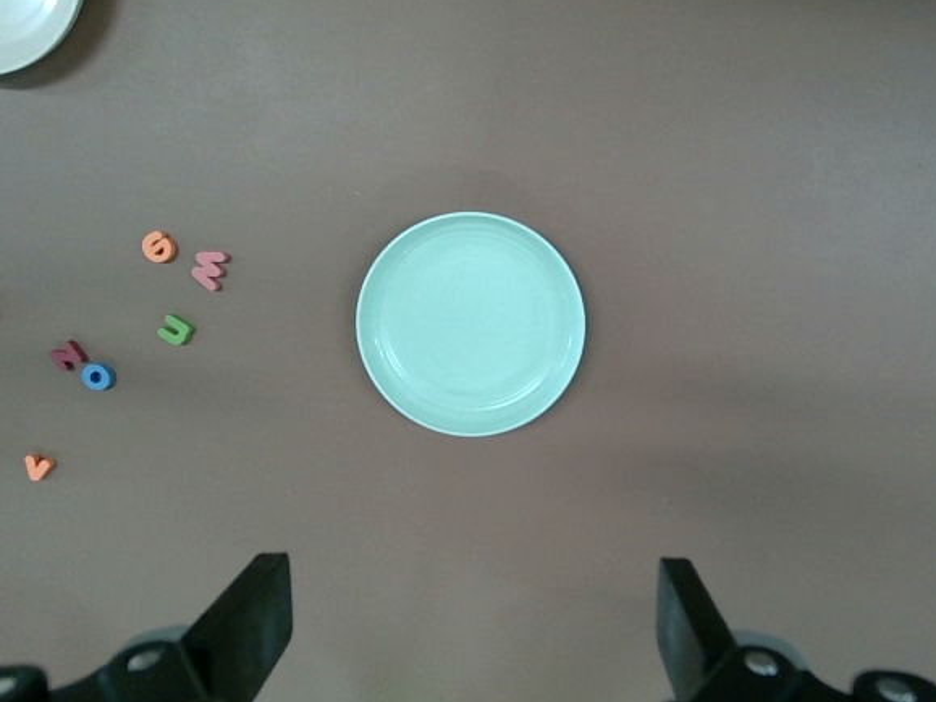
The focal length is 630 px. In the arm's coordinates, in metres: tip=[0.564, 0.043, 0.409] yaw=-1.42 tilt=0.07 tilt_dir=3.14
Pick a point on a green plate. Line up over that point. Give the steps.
Green plate: at (469, 312)
Spot straight below the gripper: (509, 325)
Offset right in the image ≈ -0.036 m
Offset up in the image ≈ 0.011 m
Image right, in the arm's axes = (cos(yaw), sin(yaw)) = (cos(-1.42), sin(-1.42)) = (0.150, -0.989)
Image up, in the arm's axes = (-sin(yaw), cos(yaw)) = (0.989, 0.150)
Move = offset right × image right + offset up × image up = -0.036 × (0.150, -0.989) + 0.011 × (0.989, 0.150) = (0.005, 0.037) m
New position = tip + move = (0.564, 0.043) + (0.005, 0.037) = (0.569, 0.080) m
Length of the move = √(0.005² + 0.037²) = 0.037 m
Lined up before moving (within 0.02 m)? 0.037 ≥ 0.02, so no
